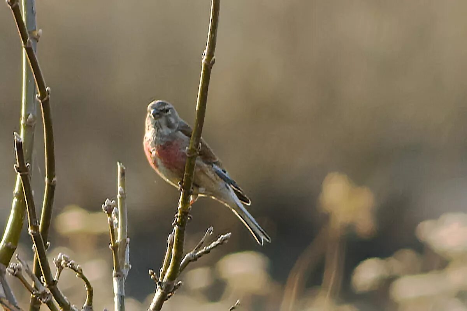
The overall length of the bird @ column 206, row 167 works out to 12.6 cm.
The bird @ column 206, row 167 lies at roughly 53.5 cm from the camera.
